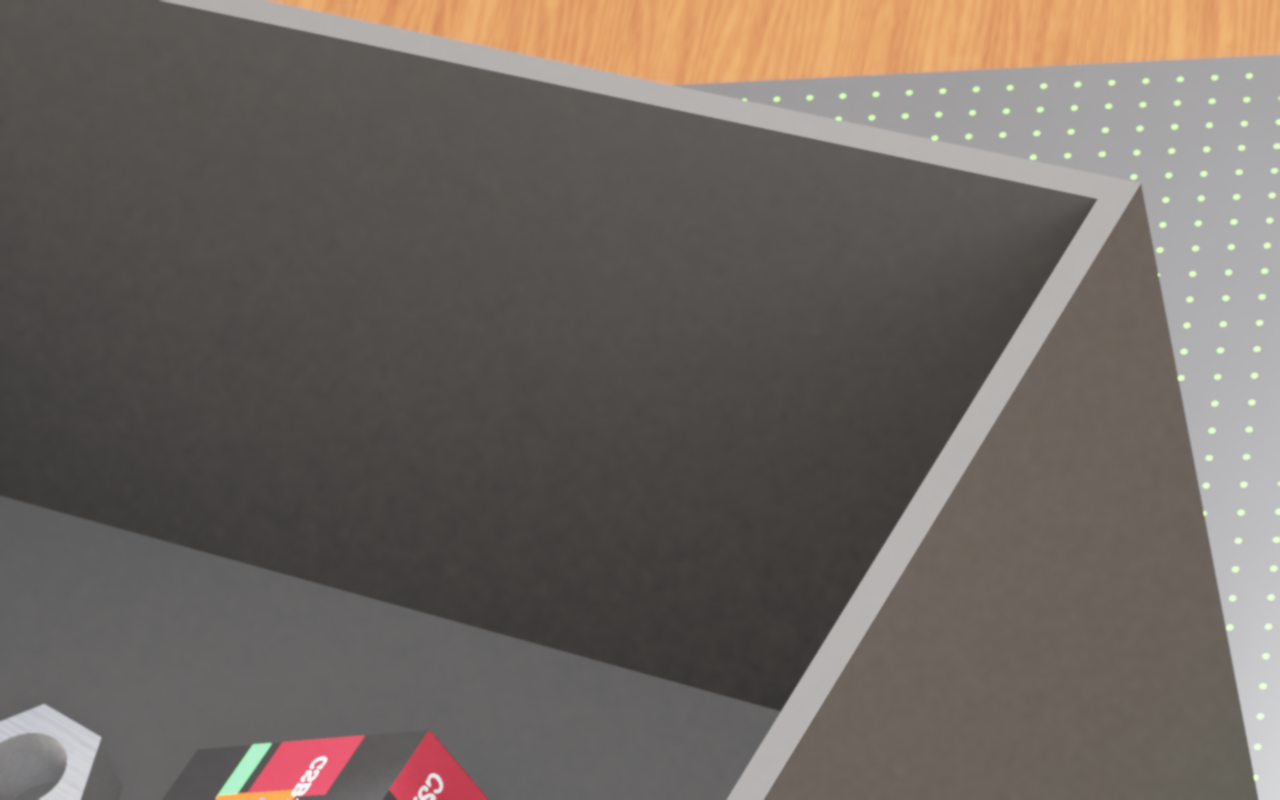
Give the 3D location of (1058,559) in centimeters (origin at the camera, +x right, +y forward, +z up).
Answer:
(9.0, 102.6, -3.4)

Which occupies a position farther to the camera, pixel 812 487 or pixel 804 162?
pixel 812 487

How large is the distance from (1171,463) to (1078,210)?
0.244 feet

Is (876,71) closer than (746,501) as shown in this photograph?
No

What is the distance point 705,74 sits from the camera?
2413mm

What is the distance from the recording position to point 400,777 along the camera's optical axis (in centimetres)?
114.3

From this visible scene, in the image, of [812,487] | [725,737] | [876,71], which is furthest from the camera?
[876,71]

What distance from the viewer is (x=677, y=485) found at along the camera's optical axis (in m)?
1.178

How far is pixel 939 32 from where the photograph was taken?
2.397 meters

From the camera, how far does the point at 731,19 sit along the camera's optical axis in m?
2.438

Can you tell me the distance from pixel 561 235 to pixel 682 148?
58 mm

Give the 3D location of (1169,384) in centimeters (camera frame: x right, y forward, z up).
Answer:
(11.7, 105.9, 0.3)

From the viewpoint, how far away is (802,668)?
121.0 centimetres

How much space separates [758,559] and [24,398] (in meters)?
0.233

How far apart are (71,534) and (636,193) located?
29.2 centimetres

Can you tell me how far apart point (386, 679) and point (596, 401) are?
0.135 metres

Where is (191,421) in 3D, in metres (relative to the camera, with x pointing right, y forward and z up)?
(-0.119, 1.268, -0.006)

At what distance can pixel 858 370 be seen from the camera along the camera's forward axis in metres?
1.107

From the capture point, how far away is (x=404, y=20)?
8.179 ft

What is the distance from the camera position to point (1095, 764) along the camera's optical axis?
3.508ft

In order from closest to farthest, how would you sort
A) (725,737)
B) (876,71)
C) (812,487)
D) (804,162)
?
1. (804,162)
2. (812,487)
3. (725,737)
4. (876,71)

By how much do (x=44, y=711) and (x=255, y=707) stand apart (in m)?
0.056
